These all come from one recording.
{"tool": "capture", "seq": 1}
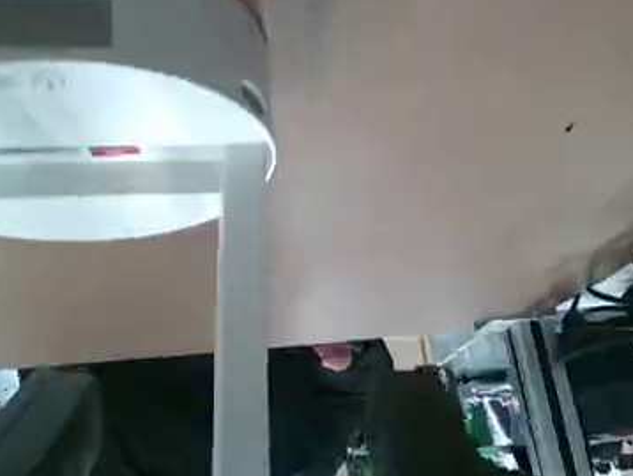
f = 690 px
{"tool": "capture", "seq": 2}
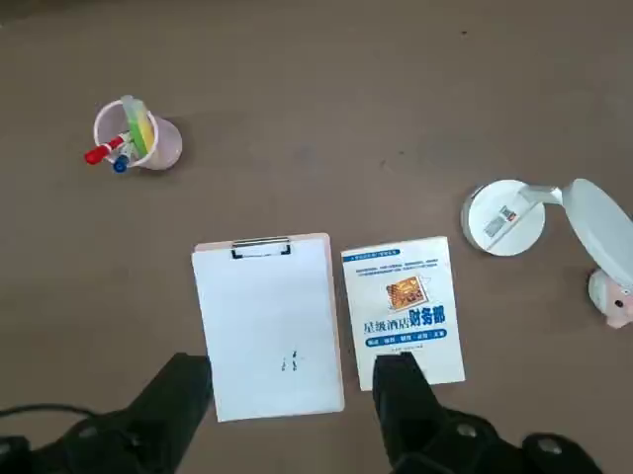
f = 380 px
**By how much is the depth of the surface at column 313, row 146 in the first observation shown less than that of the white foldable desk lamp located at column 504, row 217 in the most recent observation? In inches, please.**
11.9 inches.

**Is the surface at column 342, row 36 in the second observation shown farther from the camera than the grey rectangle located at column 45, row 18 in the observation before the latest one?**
Yes.

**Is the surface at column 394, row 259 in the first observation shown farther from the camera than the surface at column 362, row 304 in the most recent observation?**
No.

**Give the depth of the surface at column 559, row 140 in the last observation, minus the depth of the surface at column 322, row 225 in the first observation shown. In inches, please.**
9.0 inches.

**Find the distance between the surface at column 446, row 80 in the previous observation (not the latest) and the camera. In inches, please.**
9.4 inches.

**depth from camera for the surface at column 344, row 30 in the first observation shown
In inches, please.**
8.0 inches.

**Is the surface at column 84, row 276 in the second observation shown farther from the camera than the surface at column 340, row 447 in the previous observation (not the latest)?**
No.

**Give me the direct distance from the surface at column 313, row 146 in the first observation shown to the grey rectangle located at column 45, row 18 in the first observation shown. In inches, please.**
5.7 inches.

